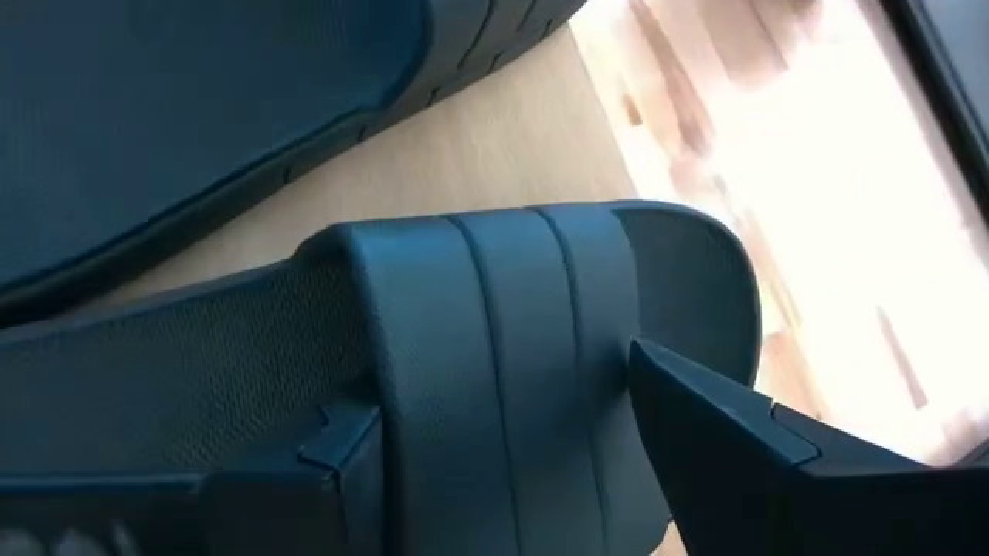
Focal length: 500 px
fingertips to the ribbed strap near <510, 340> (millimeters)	16
